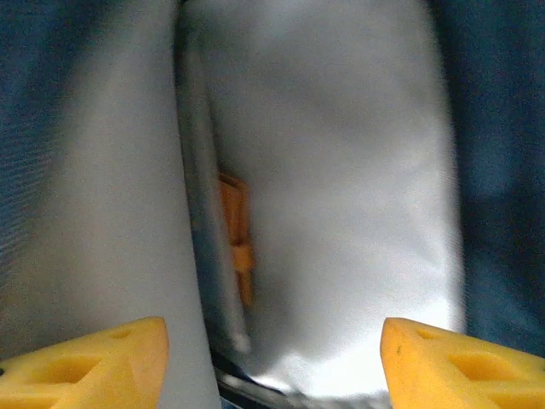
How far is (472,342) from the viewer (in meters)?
0.075

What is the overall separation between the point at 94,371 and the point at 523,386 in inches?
3.11

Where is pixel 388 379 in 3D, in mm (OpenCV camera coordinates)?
(31, 46, 90)

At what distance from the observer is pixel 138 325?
0.275 feet

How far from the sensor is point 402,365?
3.17 inches

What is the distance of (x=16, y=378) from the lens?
2.40 inches

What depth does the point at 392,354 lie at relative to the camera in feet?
0.287

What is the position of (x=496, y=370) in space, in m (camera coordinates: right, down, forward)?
(0.047, 0.034, 0.069)

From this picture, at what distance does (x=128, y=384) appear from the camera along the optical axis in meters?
0.070

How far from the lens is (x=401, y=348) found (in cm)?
8.1

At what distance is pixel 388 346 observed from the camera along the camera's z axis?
9.0cm

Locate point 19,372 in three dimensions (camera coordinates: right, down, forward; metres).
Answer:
(-0.048, 0.031, 0.063)

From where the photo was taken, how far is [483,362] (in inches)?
2.81
